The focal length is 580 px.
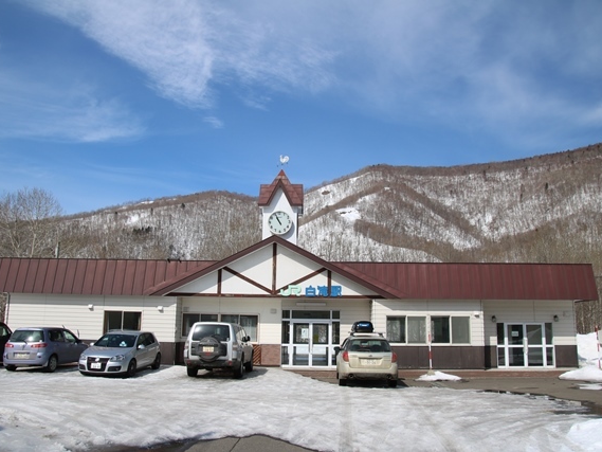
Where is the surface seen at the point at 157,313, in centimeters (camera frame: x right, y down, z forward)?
(-604, 369, 2415)

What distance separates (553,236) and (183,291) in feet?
171

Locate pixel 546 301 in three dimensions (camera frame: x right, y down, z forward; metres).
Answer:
(10.60, 3.25, 24.89)

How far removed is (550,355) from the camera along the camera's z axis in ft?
81.6

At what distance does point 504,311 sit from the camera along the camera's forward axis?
2487cm

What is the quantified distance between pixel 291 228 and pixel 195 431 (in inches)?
710

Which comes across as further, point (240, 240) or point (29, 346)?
point (240, 240)

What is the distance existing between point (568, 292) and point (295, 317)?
11.4 meters

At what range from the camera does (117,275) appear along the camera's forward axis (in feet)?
79.0

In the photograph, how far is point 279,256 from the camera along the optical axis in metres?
23.6

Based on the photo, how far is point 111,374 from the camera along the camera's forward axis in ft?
58.1

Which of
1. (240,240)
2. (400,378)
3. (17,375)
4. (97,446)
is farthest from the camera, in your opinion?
(240,240)

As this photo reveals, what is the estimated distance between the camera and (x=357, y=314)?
2441 centimetres

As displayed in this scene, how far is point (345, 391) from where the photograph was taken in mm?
15565

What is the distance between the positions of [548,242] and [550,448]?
169 ft

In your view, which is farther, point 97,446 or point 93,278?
point 93,278

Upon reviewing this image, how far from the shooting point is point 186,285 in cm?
2327

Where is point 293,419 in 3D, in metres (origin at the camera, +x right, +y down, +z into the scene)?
(-0.14, 3.64, 10.80)

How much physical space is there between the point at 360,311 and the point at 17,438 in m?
17.4

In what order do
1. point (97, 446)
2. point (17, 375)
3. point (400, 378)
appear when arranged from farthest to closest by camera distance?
1. point (400, 378)
2. point (17, 375)
3. point (97, 446)

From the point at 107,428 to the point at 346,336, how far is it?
50.9ft

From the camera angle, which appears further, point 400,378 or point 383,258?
point 383,258

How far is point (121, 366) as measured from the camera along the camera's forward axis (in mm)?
17656
